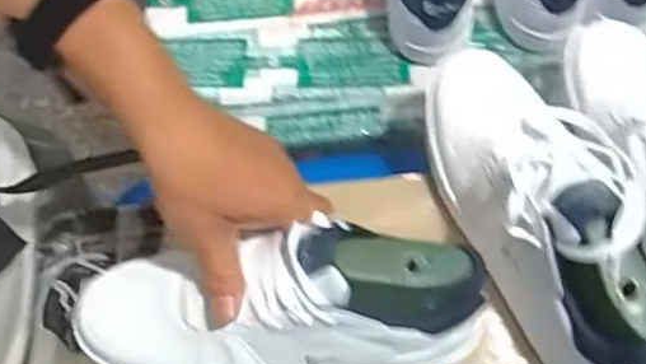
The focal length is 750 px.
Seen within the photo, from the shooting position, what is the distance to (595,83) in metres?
0.619

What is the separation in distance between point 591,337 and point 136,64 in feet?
1.098

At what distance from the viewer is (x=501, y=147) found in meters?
0.555

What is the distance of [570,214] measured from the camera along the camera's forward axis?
48.1cm

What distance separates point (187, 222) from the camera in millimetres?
460

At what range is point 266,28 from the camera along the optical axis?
747 mm

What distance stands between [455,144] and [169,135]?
0.771 feet

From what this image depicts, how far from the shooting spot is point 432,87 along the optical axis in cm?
58.7

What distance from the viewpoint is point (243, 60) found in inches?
29.12

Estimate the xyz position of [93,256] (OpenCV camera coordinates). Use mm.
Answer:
(-182, 59, 606)

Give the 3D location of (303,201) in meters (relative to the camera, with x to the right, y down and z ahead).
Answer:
(-0.012, 0.013, 0.491)

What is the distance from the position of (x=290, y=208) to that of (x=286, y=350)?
0.096 m

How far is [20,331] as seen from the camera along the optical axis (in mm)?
546

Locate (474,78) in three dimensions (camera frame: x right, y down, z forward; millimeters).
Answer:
(119, -80, 579)

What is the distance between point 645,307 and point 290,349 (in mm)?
230

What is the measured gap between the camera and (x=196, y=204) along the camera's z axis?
44.9 cm
